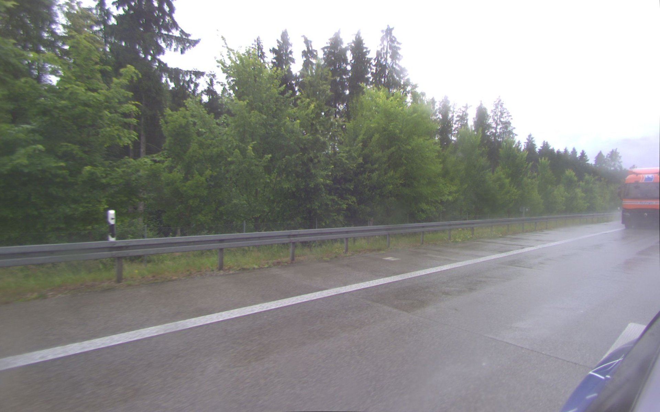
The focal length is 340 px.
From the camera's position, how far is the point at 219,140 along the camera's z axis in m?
11.4

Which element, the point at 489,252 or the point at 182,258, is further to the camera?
the point at 489,252

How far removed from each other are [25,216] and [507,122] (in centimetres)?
7583

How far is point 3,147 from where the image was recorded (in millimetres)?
7494

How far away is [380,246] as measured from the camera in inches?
438

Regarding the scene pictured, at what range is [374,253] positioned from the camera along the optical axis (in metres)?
9.65

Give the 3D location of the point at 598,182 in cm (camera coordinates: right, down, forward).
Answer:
(3412, -232, 4268)

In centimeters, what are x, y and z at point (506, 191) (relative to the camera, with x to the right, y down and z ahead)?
(1466, -84, 2767)

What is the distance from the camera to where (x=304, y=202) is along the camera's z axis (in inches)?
508

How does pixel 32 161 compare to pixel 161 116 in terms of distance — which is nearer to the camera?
pixel 32 161

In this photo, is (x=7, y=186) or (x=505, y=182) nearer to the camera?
(x=7, y=186)

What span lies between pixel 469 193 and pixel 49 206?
68.3ft

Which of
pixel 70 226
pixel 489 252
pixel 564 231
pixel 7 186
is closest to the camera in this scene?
pixel 7 186

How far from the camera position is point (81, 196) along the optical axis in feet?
28.2

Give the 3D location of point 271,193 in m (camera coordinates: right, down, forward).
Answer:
(-1.89, -0.28, 11.92)

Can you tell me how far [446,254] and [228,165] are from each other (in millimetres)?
6975

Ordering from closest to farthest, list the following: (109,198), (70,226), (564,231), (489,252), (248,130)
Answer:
(70,226), (109,198), (489,252), (248,130), (564,231)

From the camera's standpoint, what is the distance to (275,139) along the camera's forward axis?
12232 millimetres

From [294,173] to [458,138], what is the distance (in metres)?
14.4

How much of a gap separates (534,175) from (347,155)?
866 inches

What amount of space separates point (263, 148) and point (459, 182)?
40.8ft

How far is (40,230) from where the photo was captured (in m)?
8.20

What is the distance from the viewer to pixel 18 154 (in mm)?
6930
